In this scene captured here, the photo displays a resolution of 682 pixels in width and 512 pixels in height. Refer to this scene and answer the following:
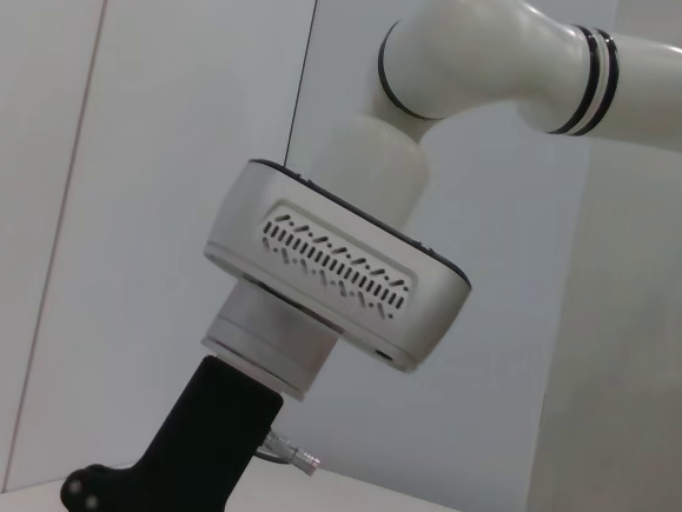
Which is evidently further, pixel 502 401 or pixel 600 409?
pixel 600 409

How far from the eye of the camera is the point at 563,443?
147.0 cm

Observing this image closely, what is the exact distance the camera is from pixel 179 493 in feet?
1.226

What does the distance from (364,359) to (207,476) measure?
1.888 ft

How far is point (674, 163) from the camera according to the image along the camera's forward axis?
147.9cm

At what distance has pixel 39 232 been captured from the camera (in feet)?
1.979

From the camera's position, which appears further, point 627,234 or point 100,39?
point 627,234

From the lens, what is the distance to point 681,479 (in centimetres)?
141.7

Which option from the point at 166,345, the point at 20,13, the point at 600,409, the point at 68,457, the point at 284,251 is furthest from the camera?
the point at 600,409

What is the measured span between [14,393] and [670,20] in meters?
1.462

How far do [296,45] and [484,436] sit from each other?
576 mm

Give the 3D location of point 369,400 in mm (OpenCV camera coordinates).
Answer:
(37, 189, 934)

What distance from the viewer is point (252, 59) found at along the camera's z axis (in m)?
0.894

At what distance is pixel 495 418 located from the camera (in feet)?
2.909

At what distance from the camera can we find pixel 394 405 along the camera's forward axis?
0.924 meters

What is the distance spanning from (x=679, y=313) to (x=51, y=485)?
4.038ft

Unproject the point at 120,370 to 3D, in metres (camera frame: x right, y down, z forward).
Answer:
(-0.227, 0.118, 0.738)

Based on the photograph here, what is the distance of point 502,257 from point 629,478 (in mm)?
772

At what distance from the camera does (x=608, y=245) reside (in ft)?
4.892

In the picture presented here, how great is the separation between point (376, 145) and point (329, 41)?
67.7 centimetres

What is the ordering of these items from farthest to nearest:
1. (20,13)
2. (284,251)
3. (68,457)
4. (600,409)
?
(600,409), (68,457), (20,13), (284,251)

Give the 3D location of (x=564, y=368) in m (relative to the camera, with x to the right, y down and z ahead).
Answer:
(0.455, 0.231, 1.483)

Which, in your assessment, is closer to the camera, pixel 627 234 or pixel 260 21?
pixel 260 21
